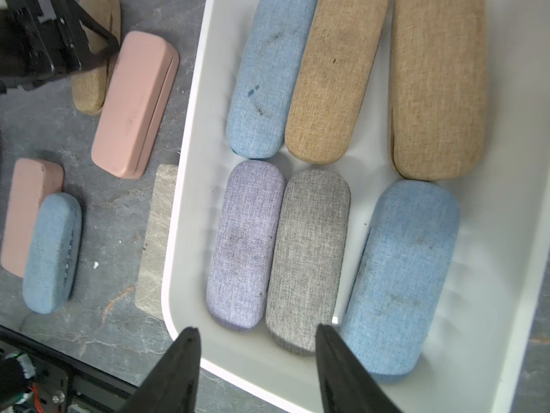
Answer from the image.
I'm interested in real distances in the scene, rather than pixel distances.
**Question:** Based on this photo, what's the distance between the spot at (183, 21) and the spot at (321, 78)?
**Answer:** 213 mm

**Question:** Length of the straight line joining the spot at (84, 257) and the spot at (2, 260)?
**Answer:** 136 mm

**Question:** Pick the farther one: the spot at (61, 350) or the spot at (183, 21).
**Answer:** the spot at (61, 350)

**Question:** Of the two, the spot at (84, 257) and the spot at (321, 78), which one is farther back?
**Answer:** the spot at (84, 257)

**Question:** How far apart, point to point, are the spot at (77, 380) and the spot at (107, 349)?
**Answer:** 75 mm

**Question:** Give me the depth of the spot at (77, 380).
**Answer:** 315 mm

